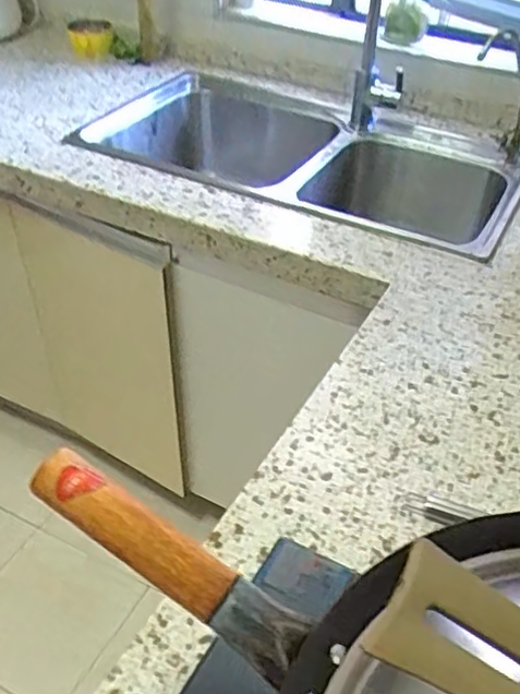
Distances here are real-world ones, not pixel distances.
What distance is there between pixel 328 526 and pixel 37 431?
1260 millimetres

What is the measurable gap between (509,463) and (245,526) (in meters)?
0.269

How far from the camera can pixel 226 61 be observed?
1.467 metres

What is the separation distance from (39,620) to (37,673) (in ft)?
0.351

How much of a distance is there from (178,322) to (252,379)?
0.508ft

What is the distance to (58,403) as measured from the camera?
1580 mm

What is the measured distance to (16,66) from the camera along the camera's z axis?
1439mm

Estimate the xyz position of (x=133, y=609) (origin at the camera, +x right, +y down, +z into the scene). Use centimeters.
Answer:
(-25.6, 53.2, 136.4)

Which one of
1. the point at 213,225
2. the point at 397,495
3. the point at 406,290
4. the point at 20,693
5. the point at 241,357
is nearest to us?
the point at 397,495

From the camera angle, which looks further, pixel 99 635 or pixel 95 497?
pixel 99 635

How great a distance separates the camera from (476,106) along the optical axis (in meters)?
1.225

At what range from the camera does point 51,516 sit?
59.53 inches

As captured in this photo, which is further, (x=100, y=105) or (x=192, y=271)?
(x=100, y=105)

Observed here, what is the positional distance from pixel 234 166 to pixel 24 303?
524mm

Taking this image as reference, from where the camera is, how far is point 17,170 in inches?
43.38

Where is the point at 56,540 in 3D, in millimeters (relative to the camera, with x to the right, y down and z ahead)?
(-439, 418, 1461)

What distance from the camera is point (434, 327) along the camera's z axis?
81.6 cm

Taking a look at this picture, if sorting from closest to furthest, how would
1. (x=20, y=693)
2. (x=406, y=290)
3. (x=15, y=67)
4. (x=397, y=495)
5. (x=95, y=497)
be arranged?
(x=95, y=497) → (x=397, y=495) → (x=406, y=290) → (x=20, y=693) → (x=15, y=67)

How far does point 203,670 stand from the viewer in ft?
1.639

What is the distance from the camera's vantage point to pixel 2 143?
116.7 cm

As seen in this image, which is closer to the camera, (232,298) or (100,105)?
(232,298)

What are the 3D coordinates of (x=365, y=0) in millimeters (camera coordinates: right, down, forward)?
(200, -650, 1286)

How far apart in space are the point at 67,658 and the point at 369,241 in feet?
3.164
